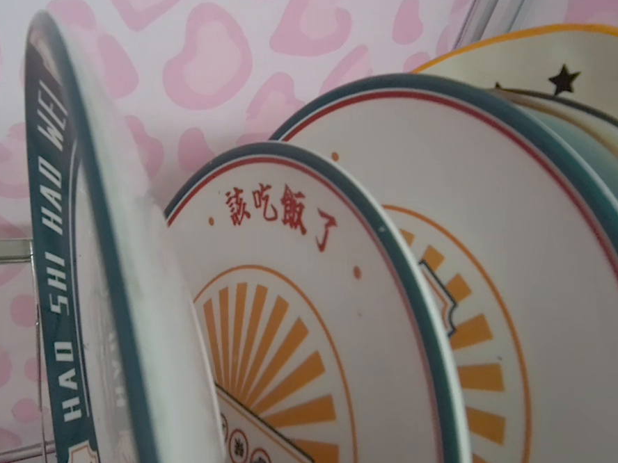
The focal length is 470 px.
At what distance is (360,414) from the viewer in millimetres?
126

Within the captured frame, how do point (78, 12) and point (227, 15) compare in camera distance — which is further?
point (227, 15)

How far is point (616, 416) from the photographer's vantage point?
0.383 ft

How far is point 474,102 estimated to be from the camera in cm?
14.6

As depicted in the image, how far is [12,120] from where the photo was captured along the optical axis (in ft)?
0.94

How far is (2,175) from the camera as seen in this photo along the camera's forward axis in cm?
30.0

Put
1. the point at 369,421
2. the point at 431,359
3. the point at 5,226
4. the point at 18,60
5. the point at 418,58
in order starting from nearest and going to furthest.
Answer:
the point at 431,359 < the point at 369,421 < the point at 18,60 < the point at 5,226 < the point at 418,58

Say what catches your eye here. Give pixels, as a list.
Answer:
- dark-teal lettered plate (69, 255)

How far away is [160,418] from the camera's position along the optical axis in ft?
0.19

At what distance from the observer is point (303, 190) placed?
14.7 cm

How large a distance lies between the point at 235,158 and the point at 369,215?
0.228ft

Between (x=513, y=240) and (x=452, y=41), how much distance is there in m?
0.36

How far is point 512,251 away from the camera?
0.476 ft

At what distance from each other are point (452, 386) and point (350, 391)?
0.128 feet

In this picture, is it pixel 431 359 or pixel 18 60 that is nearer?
pixel 431 359

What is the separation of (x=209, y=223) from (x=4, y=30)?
200 millimetres

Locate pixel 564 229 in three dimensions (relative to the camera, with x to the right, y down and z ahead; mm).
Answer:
(59, 0, 128)

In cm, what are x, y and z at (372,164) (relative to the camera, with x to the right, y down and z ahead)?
(2.2, -2.4, 18.8)
